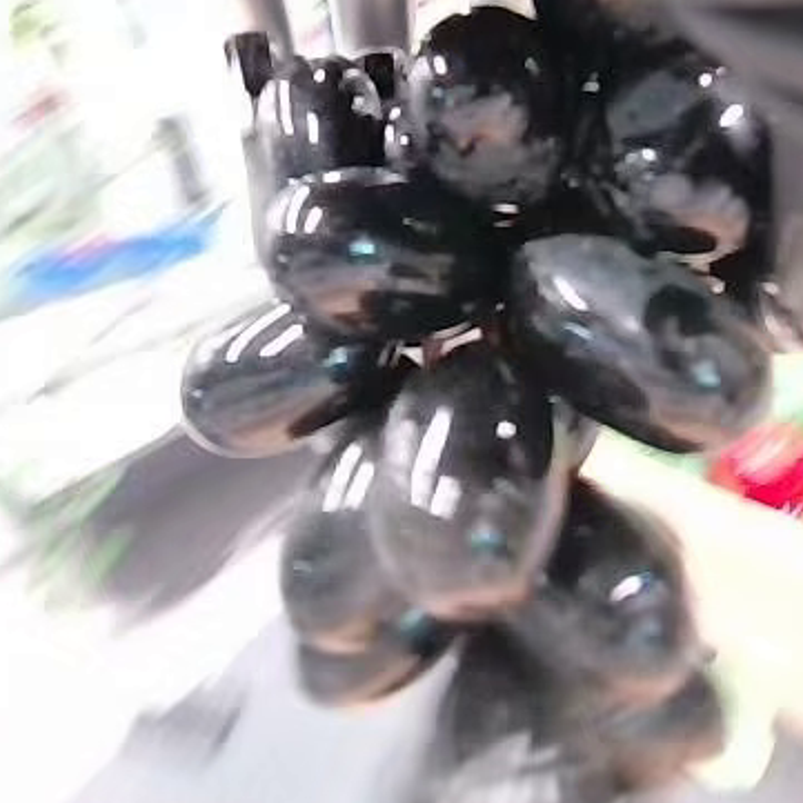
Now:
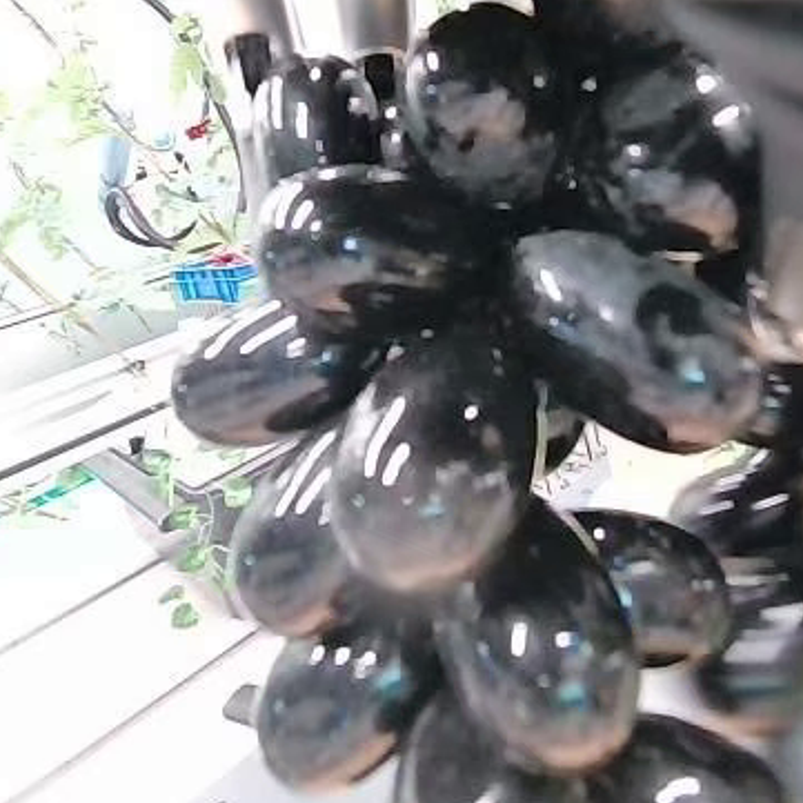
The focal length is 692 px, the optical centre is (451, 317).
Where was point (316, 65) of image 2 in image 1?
on the gripper
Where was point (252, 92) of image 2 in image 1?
on the gripper
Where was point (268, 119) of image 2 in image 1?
on the gripper
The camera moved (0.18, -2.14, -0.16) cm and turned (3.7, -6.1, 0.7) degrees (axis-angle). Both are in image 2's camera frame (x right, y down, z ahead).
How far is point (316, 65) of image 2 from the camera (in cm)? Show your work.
Match in image 1: it moves with the camera, so can't triangulate
Depth ≈ 10.1 cm
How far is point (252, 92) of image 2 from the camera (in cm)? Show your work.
Match in image 1: it moves with the camera, so can't triangulate
Depth ≈ 11.8 cm
